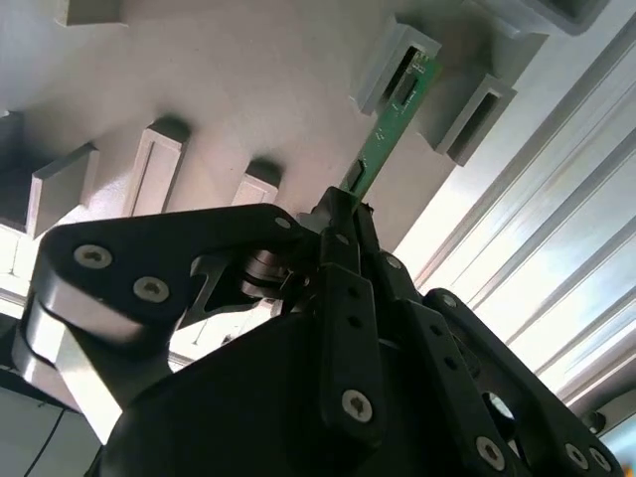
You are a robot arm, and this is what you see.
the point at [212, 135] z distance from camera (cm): 18.4
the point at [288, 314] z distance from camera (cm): 9.1
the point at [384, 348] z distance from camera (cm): 9.3
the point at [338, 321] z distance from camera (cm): 8.2
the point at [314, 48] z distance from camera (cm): 16.5
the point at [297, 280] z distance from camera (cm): 11.9
